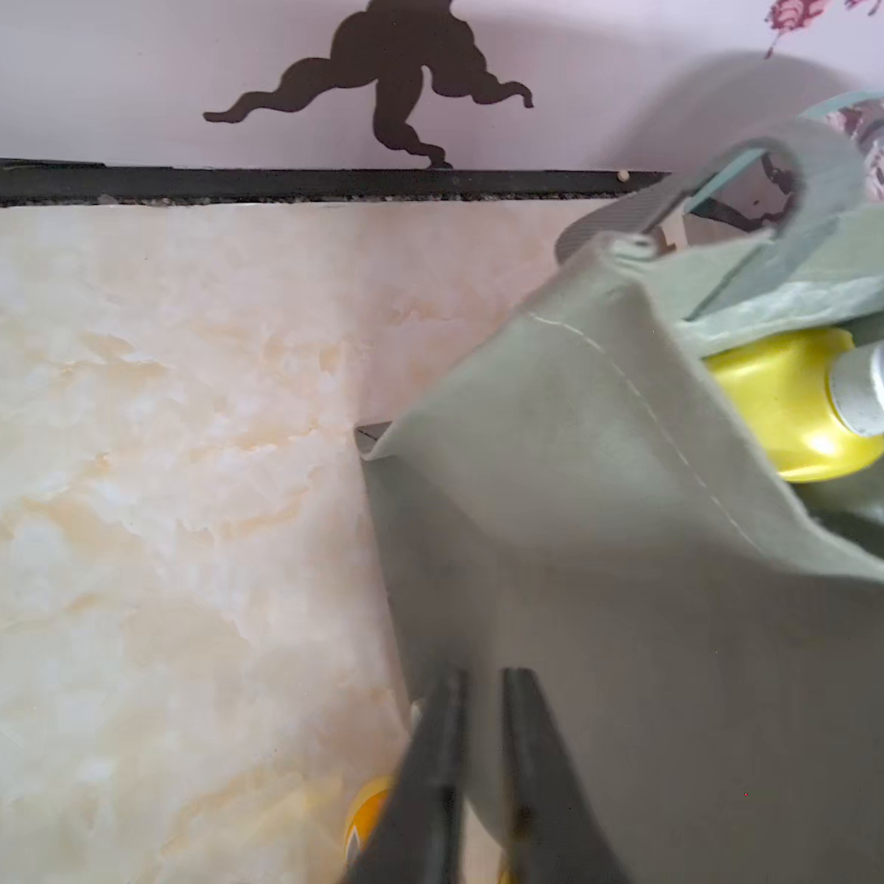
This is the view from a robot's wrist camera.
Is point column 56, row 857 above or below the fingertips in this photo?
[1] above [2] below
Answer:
[2] below
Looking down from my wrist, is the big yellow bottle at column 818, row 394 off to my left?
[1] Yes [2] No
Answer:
[2] No
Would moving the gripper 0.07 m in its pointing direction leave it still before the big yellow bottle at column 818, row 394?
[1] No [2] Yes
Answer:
[2] Yes
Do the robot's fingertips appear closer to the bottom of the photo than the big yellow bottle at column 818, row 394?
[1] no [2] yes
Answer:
[2] yes
